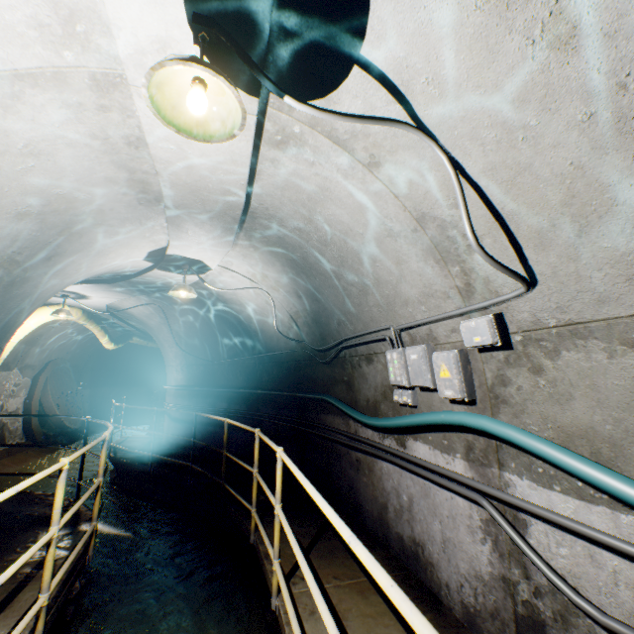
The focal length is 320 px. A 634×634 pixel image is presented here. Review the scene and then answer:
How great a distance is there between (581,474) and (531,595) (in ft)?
3.48

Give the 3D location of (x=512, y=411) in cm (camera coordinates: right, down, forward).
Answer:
(136, 66, 221)

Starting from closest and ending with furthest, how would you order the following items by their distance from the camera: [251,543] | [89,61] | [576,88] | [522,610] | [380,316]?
1. [576,88]
2. [89,61]
3. [522,610]
4. [380,316]
5. [251,543]

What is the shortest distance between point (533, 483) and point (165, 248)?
16.8ft

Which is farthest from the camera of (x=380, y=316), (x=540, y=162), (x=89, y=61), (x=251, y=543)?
(x=251, y=543)

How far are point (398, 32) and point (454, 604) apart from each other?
4.08 meters

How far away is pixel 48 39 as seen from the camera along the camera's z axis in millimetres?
1774

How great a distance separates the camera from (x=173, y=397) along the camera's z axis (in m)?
8.90

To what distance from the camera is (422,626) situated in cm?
90

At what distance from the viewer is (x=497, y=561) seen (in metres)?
2.29

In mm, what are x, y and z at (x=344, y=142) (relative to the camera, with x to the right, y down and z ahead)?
(202, -1298, 2354)

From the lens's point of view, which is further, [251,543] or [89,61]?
[251,543]

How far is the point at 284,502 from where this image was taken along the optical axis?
16.3ft

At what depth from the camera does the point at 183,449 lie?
8281 mm

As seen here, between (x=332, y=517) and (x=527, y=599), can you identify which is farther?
(x=527, y=599)

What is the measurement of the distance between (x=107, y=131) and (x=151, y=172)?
583mm

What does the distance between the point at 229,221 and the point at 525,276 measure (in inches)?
122

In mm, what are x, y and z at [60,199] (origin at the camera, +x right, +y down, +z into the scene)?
(-2384, -1093, 2951)

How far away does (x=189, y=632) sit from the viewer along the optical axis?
3680mm

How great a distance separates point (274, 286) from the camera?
5418 mm

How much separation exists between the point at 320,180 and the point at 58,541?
5011mm

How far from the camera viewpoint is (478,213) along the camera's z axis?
2.05 meters

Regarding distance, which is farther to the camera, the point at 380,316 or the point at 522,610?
the point at 380,316
